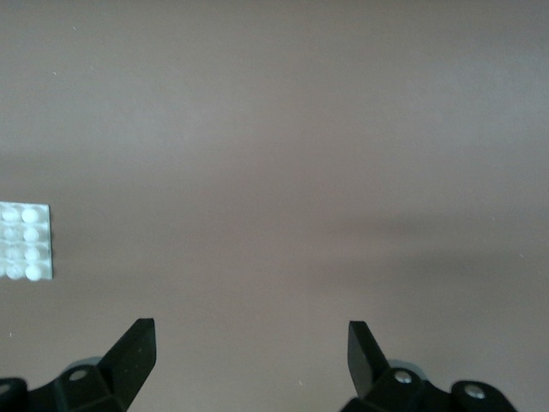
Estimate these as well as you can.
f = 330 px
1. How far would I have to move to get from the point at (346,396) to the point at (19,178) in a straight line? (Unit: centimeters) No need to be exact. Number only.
66
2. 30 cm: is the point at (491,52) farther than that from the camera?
Yes
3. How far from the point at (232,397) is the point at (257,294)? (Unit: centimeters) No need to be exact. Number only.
20
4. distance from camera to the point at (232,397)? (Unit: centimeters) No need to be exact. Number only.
59
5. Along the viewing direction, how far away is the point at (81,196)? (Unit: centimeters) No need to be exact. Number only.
54
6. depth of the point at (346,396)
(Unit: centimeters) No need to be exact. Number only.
58
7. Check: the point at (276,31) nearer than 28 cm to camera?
No
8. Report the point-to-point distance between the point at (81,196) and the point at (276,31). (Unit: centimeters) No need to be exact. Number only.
41
